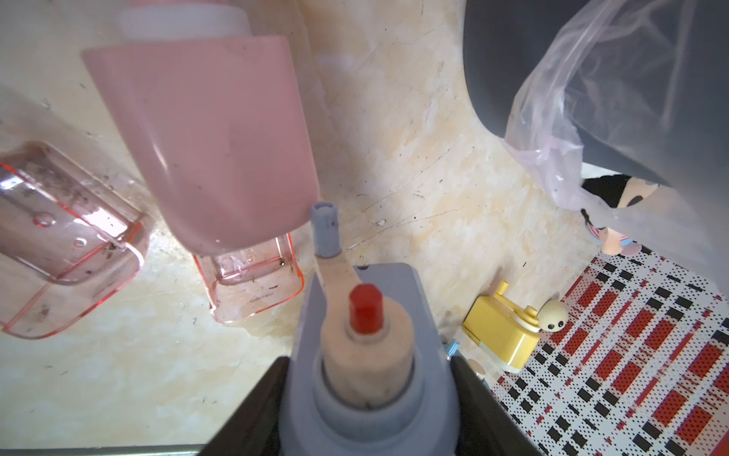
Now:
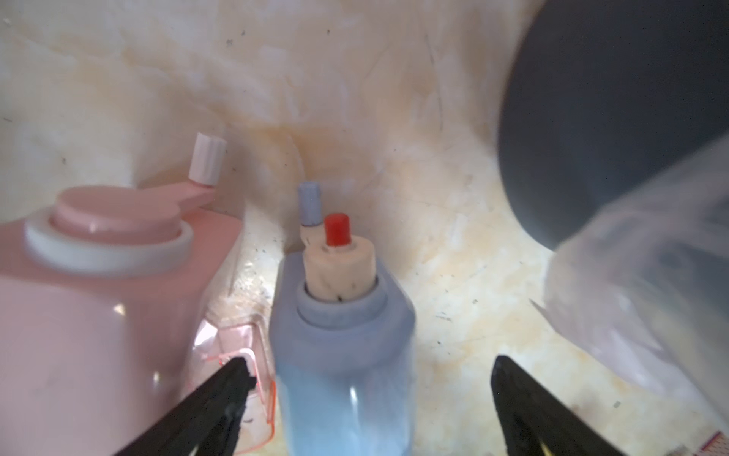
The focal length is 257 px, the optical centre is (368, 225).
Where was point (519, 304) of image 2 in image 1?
[470, 183]
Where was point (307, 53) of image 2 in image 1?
out of view
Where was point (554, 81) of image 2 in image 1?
out of view
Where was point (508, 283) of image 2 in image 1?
[464, 165]
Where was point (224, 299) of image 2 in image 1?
hidden
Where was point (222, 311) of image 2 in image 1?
hidden
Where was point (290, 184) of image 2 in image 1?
[296, 55]
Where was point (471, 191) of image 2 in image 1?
[442, 78]
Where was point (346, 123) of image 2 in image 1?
out of view
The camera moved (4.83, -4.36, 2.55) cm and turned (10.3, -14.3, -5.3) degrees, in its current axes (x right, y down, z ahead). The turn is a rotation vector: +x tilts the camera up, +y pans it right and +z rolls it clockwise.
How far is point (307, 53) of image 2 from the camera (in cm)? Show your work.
In image 1: out of view, so can't triangulate
Depth by eye ≈ 12.6 cm
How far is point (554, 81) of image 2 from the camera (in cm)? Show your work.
In image 1: out of view, so can't triangulate
Depth by eye ≈ 12.5 cm
